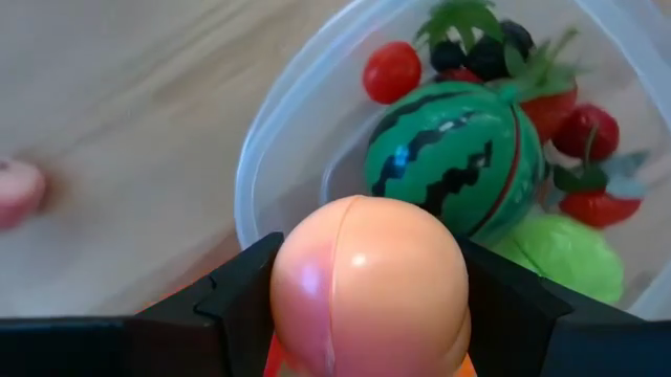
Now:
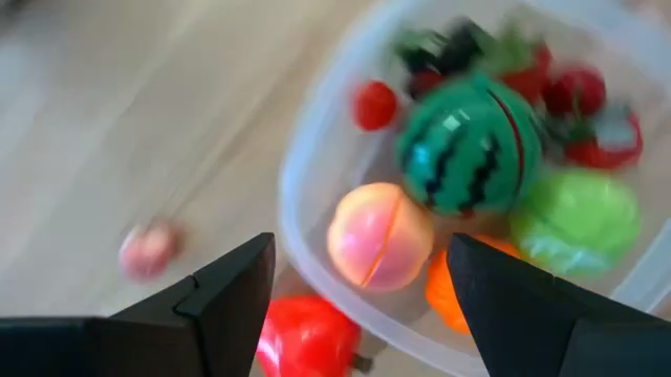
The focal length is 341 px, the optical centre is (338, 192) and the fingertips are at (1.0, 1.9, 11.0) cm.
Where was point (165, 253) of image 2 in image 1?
[26, 204]
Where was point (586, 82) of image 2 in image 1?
[603, 124]
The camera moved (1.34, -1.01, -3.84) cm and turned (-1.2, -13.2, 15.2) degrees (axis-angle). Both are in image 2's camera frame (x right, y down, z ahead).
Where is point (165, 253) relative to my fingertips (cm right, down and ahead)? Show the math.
Same point in image 1: (26, 204)
Lens distortion: small, but the shift is too small to rely on once the turn is undone
Depth by eye ≈ 21.5 cm
Right of the camera = (x - centre x) * depth / focal length = (165 - 338) * 21.5 / 341 = -10.9 cm
Down from the camera = (y - centre y) * depth / focal length = (253 - 192) * 21.5 / 341 = 3.8 cm
From the fingertips = (right, down, depth) - fingertips = (-10.9, 3.8, 21.5) - (1.0, 1.9, 11.0) = (-11.9, 1.9, 10.5) cm
Would closing now pinch that exact spot? no
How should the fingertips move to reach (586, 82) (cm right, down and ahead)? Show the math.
Same point in image 1: (603, 124)
Lens distortion: small
Without the rotation = (603, 124) rotated by (1.2, 13.2, -15.2) degrees = (723, 3)
Disparity in x = 723 - 586 = 137 px
Pixels from centre = 723 - 338 = 385 px
Depth = (focal length * move right - pixels from centre * move ahead) / disparity = (341 * 1.34 - 385 * (-3.84)) / 137 = (456.94 - (-1478.4)) / 137 = 1935.34 / 137 = 14.1 cm
Right of the camera ≈ 10.4 cm
Down from the camera ≈ -4.7 cm
From the fingertips = (right, down, depth) - fingertips = (10.4, -4.7, 14.1) - (1.0, 1.9, 11.0) = (9.4, -6.6, 3.1) cm
Would closing now pinch that exact spot? no
